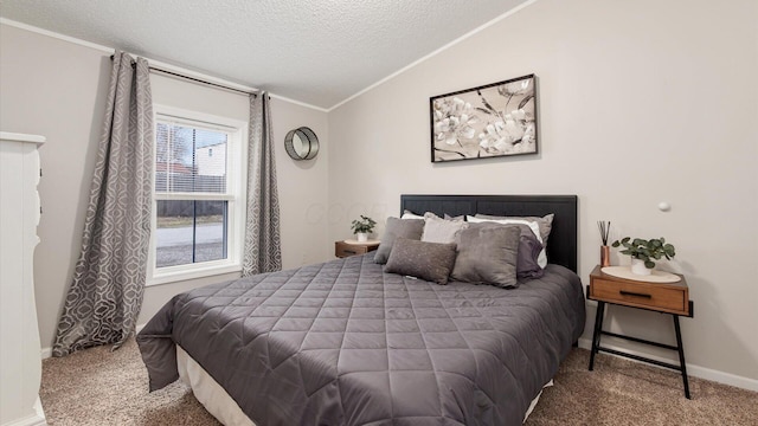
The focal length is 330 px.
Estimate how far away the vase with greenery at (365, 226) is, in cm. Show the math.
Opposite edges: (362, 214), (362, 242)
Physical span ≈ 31.0 cm
Apparent span = 242 - 214 = 28 px
Distance from the camera = focal length * physical span / apparent span = 330 * 31.0 / 28 = 365.4 cm
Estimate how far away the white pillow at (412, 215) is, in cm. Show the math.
Opposite edges: (400, 217), (424, 217)
Physical span ≈ 22.7 cm
Apparent span = 424 - 400 = 24 px
Distance from the camera = focal length * physical span / apparent span = 330 * 22.7 / 24 = 312.1 cm
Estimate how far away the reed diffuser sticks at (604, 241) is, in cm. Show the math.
Opposite edges: (604, 220), (604, 267)
Physical span ≈ 33.4 cm
Apparent span = 267 - 220 = 47 px
Distance from the camera = focal length * physical span / apparent span = 330 * 33.4 / 47 = 234.5 cm
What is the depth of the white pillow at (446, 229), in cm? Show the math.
Opposite edges: (424, 219), (467, 225)
Physical span ≈ 33.0 cm
Apparent span = sqrt((467 - 424)^2 + (225 - 219)^2) = 43 px
Distance from the camera = focal length * physical span / apparent span = 330 * 33.0 / 43 = 253.3 cm
